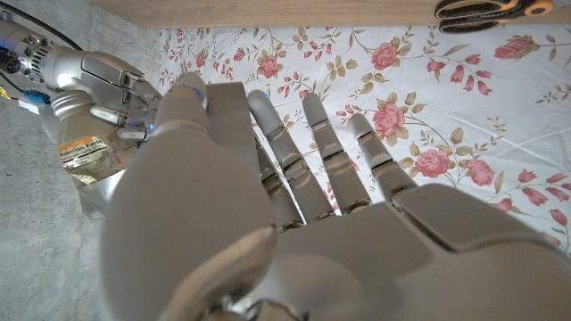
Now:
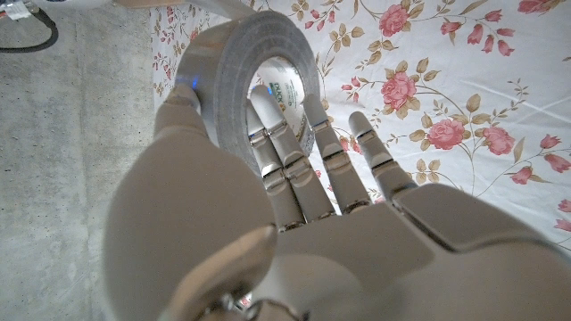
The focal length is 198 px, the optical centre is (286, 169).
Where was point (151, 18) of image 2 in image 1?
[161, 37]
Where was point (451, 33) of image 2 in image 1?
[435, 71]
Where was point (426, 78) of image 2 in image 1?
[413, 110]
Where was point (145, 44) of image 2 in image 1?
[154, 60]
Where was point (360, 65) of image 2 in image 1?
[354, 94]
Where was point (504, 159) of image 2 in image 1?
[486, 190]
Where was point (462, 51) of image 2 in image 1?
[446, 88]
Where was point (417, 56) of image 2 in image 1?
[406, 90]
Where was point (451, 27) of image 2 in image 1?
[436, 66]
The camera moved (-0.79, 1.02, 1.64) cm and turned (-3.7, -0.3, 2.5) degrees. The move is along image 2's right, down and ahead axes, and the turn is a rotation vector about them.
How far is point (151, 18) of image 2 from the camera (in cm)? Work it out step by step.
Match in image 1: (161, 37)
Lens distortion: small, but non-square pixels can throw off triangulation
Estimated depth ≈ 73.4 cm
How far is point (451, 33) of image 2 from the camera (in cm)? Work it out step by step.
Match in image 1: (435, 71)
Lens distortion: small, but non-square pixels can throw off triangulation
Estimated depth ≈ 32.3 cm
